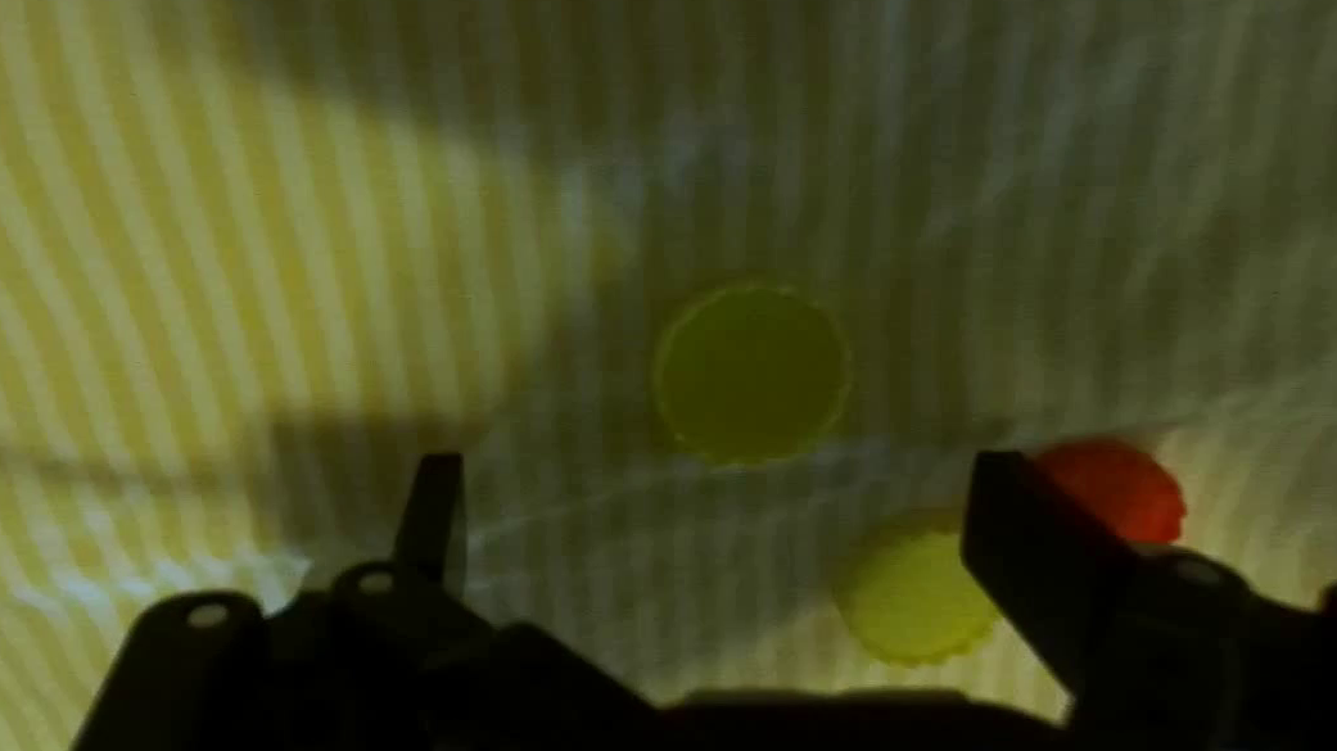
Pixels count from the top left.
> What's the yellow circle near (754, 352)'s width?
Approximately 3.0 centimetres.
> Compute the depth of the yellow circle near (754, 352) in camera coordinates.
Approximately 14.6 centimetres.
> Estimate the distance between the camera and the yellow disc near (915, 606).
Approximately 17.8 centimetres.
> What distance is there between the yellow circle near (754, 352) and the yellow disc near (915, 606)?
Approximately 6.8 centimetres.
